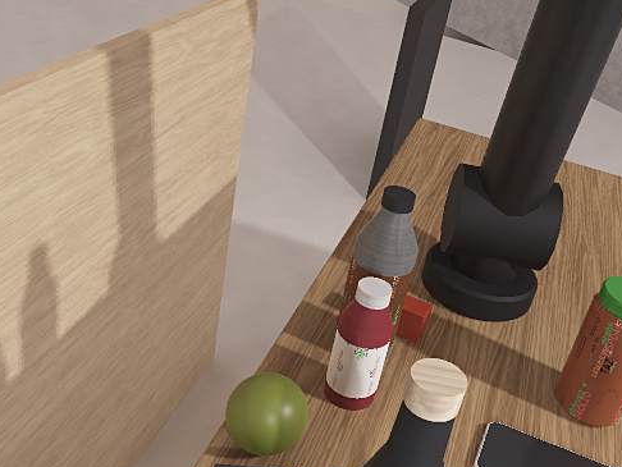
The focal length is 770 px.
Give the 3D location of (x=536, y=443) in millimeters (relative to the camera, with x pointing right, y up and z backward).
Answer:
(206, -192, -683)

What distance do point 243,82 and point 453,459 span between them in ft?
3.19

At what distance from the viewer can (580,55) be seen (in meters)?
0.69

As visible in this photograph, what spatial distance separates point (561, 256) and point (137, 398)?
80.9cm

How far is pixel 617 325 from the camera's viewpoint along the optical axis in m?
0.67

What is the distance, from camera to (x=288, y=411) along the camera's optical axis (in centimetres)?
60.2

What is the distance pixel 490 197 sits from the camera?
2.674ft

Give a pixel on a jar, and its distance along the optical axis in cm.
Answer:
[612,351], 68.2 cm

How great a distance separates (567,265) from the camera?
1010 mm

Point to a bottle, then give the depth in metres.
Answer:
(360, 347), 0.662 metres

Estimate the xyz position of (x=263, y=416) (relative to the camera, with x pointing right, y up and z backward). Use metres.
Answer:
(-0.037, -0.141, -0.596)

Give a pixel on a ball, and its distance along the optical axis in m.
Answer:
(266, 413), 0.597 m

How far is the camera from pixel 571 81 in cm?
71.0

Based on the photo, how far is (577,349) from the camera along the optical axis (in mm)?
717

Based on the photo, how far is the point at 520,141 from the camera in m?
0.76
